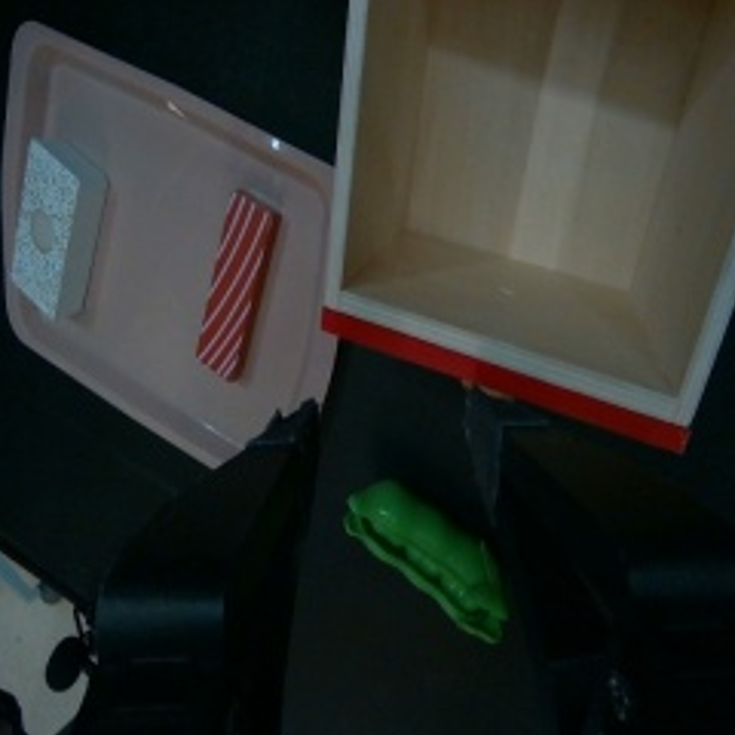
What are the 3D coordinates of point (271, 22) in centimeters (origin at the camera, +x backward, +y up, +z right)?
(-25.1, 13.6, -5.1)

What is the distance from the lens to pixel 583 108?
8.28 inches

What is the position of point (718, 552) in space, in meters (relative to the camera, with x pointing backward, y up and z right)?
(-0.072, -0.021, 0.053)

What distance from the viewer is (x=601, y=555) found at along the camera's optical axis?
3.02 inches

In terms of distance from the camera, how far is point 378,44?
150 mm

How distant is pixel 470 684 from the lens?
0.938ft

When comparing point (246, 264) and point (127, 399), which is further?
point (127, 399)

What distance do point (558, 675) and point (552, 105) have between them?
0.183 m

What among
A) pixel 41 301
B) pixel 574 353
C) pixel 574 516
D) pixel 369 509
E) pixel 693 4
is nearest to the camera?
pixel 574 516

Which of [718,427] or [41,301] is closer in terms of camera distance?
[718,427]

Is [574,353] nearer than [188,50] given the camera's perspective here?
Yes

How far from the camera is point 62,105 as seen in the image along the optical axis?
302mm

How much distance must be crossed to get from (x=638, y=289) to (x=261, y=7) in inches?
8.40

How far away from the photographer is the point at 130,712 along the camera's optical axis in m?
0.067

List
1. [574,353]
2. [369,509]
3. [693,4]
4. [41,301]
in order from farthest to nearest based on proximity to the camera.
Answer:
[41,301] > [369,509] > [693,4] > [574,353]

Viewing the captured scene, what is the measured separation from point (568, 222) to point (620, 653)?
0.581ft

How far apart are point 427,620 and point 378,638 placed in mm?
36

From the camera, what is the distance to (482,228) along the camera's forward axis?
233 millimetres

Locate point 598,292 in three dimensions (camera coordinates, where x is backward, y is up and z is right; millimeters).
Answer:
(-211, 25, 102)

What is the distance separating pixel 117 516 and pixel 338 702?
191 millimetres

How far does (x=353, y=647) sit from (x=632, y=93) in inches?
10.88

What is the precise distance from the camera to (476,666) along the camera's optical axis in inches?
11.10

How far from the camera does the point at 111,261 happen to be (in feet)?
1.022
